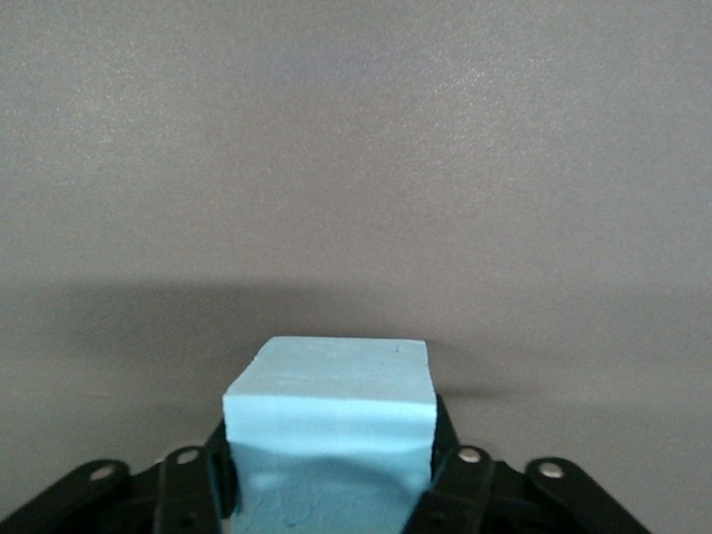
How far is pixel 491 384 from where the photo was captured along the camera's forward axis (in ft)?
0.610

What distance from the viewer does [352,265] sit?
0.587 ft

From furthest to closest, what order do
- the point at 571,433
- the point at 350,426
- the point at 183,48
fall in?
the point at 571,433
the point at 183,48
the point at 350,426

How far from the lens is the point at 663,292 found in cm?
18.2

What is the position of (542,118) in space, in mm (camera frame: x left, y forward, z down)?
(-74, 172, -61)

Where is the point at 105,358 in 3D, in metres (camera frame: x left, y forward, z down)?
(0.109, 0.183, 0.039)

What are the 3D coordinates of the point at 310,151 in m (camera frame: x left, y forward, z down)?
(0.019, 0.173, -0.047)

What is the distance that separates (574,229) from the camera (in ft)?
0.584

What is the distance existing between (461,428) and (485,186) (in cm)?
10.5

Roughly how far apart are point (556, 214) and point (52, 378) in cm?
22.5

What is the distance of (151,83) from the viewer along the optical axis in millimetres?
169

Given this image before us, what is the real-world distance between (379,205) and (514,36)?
0.085 meters

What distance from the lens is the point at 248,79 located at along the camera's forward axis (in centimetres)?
16.9

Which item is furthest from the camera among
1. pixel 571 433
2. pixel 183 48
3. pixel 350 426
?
pixel 571 433

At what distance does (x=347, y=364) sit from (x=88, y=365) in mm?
118

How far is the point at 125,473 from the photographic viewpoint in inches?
4.45

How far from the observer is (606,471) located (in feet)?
0.629

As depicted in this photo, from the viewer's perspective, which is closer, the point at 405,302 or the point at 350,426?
the point at 350,426

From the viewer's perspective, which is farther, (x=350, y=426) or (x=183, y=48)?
(x=183, y=48)

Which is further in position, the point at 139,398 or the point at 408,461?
the point at 139,398

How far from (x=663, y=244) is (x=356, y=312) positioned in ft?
0.434

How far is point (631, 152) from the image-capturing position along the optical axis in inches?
6.87

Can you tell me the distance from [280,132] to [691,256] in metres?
0.179
